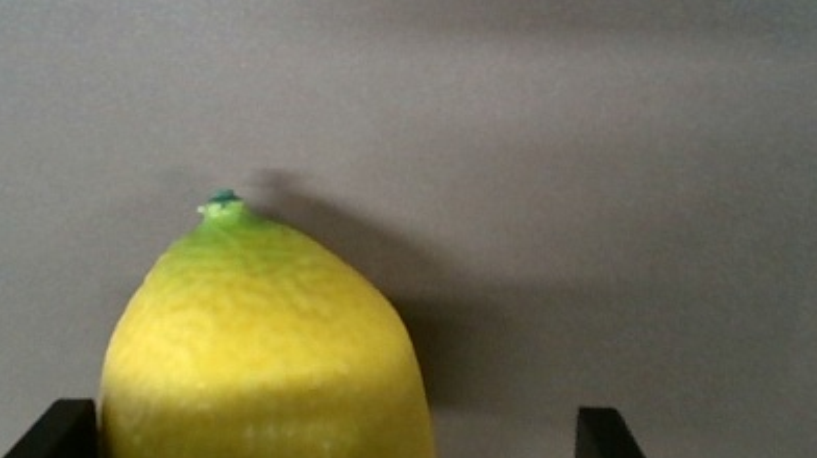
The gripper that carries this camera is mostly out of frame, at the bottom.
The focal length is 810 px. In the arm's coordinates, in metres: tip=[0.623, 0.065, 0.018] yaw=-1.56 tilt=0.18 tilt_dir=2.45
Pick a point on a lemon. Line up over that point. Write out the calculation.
Lemon: pixel (267, 434)
Where the gripper would land: (339, 445)
Error right in the picture ≈ -0.006 m
Error up in the picture ≈ 0.022 m
Picture right, in the arm's axes = (cos(yaw), sin(yaw)) = (cos(-1.56), sin(-1.56)) = (0.011, -1.000)
Picture up, in the arm's axes = (-sin(yaw), cos(yaw)) = (1.000, 0.011)
Move = error right · picture right + error up · picture up = -0.006 · (0.011, -1.000) + 0.022 · (1.000, 0.011) = (0.022, 0.006) m
New position = tip + move = (0.623, 0.065) + (0.022, 0.006) = (0.645, 0.071) m
Distance to move = √(0.022² + 0.006²) = 0.023 m
Lined up already (within 0.02 m)? 0.023 ≥ 0.02, so no
